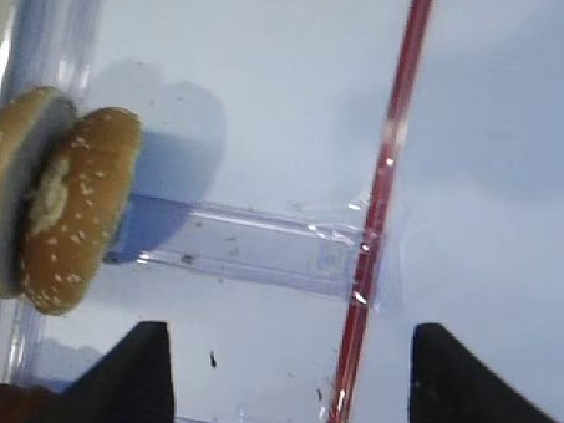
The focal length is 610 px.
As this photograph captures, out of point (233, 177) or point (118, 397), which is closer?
point (118, 397)

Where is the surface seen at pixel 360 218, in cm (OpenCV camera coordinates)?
(4.0, 0.4, 31.0)

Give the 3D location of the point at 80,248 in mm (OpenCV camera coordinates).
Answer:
(-75, 14, 228)

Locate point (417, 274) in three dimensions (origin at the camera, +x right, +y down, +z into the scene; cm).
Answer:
(6.9, 3.2, 31.0)

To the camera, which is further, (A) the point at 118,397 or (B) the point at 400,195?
(B) the point at 400,195

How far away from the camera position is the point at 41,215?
0.780 ft

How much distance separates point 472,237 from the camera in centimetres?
30.8

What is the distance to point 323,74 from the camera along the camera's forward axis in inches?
12.09

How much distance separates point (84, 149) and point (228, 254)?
0.100m

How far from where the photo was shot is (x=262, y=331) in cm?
31.5

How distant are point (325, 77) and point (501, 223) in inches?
4.56

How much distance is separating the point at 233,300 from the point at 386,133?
0.116 meters

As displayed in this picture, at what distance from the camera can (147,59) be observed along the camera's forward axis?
310 millimetres

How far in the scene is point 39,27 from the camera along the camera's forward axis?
310 mm

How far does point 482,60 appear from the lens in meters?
0.304

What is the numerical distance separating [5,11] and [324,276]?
0.209 metres

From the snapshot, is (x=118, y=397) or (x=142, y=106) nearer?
(x=118, y=397)

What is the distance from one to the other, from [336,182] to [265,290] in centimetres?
6.7

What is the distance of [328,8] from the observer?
30.6cm

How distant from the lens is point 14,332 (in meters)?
0.319
